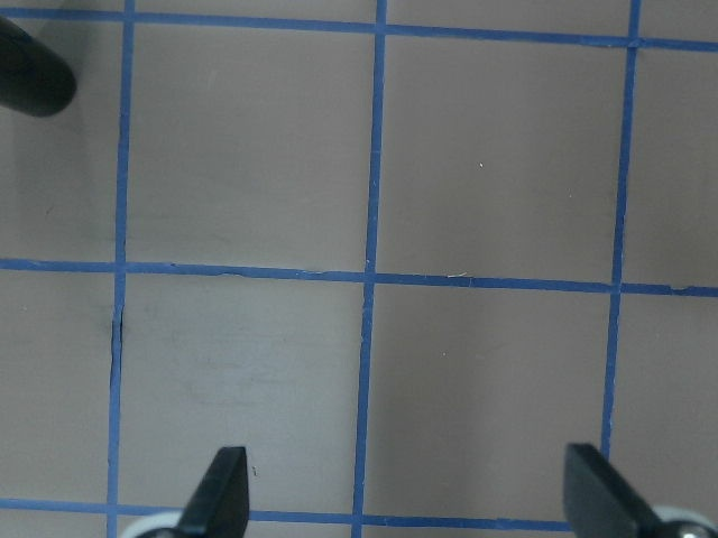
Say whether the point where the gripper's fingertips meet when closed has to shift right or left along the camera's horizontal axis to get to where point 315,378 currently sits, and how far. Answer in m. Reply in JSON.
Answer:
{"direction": "left", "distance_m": 0.059}

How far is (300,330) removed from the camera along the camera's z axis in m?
0.504

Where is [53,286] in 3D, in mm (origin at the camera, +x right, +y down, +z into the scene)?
(-299, 18, 499)

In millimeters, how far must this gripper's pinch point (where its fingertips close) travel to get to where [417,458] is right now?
373

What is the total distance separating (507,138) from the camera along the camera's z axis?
501 mm

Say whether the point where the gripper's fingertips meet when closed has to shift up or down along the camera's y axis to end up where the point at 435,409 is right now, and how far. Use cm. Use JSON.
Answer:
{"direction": "down", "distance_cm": 8.0}

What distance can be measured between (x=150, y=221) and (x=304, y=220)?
148mm

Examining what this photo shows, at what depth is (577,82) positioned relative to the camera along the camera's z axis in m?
0.500

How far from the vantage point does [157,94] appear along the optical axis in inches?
19.52

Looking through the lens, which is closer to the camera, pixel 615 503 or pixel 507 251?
pixel 615 503

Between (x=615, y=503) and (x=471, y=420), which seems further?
(x=471, y=420)

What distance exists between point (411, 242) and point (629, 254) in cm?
21.4

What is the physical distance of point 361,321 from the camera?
504 mm

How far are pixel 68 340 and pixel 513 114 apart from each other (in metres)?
0.481

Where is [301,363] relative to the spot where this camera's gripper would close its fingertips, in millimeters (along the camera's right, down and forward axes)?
(-73, 35, 344)

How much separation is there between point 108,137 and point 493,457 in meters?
0.485

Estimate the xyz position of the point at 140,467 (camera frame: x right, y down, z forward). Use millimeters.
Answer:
(-218, 195, 505)

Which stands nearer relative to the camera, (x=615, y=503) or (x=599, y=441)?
(x=615, y=503)

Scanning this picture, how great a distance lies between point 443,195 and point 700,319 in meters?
0.281

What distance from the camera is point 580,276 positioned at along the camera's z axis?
50.5 centimetres

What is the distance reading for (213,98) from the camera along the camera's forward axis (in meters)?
0.496

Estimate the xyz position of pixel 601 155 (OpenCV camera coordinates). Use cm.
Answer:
(23.1, -10.9, 50.2)

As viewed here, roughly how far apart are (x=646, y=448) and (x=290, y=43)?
0.527m

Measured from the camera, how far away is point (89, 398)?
50.3cm

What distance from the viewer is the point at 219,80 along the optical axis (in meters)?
0.496
